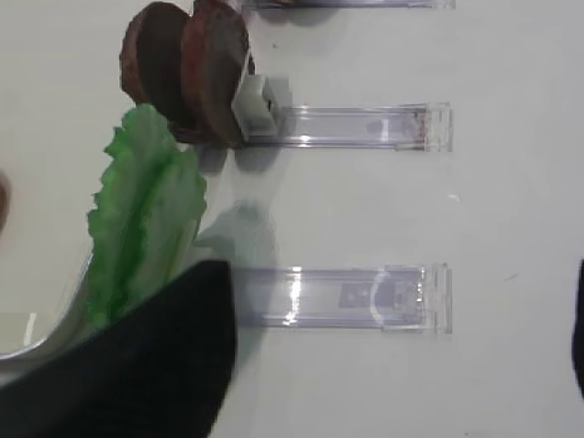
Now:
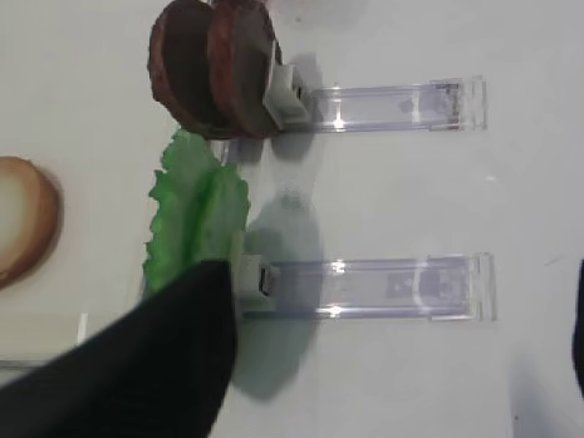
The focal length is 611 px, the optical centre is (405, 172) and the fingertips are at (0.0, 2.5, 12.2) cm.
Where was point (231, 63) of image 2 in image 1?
[204, 56]
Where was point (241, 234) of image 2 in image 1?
[193, 226]
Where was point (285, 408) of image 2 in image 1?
[232, 415]
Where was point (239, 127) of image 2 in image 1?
[204, 124]
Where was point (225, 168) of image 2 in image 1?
[184, 154]
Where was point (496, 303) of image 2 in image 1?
[452, 315]
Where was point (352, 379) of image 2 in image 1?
[297, 389]
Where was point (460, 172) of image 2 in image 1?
[423, 189]
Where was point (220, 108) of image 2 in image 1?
[187, 102]
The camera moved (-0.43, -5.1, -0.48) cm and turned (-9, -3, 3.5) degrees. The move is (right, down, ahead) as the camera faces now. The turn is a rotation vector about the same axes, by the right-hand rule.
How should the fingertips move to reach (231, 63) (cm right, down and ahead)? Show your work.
Same point in image 1: (204, 56)
Lens distortion: small
Corrected for the turn = (204, 56) rotated by (9, 3, -3.5) degrees = (222, -32)
Parallax in y = -32 - 63 = -95 px
Pixels from centre = -32 - 172 = -204 px
Depth = (focal length * move down - pixels from centre * move ahead) / parallax = (611 * (-5.1) - (-204) * (-0.48)) / (-95) = (-3116.1 - 97.92) / (-95) = -3214.02 / (-95) = 33.8 cm
Right of the camera = (x - centre x) * depth / focal length = (231 - 405) * 33.8 / 611 = -9.6 cm
Down from the camera = (y - centre y) * depth / focal length = (63 - 172) * 33.8 / 611 = -6.0 cm
From the fingertips = (right, down, depth) - fingertips = (-9.6, -6.0, 33.8) - (0.0, 2.5, 12.2) = (-9.6, -8.5, 21.6) cm
Would the fingertips close on that exact spot? no
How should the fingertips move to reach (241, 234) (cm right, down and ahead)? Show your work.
Same point in image 1: (193, 226)
Lens distortion: small
Corrected for the turn = (193, 226) rotated by (9, 3, -3.5) degrees = (230, 141)
Parallax in y = 141 - 234 = -93 px
Pixels from centre = 141 - 172 = -31 px
Depth = (focal length * move down - pixels from centre * move ahead) / parallax = (611 * (-5.1) - (-31) * (-0.48)) / (-93) = (-3116.1 - 14.88) / (-93) = -3130.98 / (-93) = 33.7 cm
Right of the camera = (x - centre x) * depth / focal length = (241 - 405) * 33.7 / 611 = -9.0 cm
Down from the camera = (y - centre y) * depth / focal length = (234 - 172) * 33.7 / 611 = 3.4 cm
From the fingertips = (right, down, depth) - fingertips = (-9.0, 3.4, 33.7) - (0.0, 2.5, 12.2) = (-9.0, 0.9, 21.5) cm
Would the fingertips close on that exact spot? no
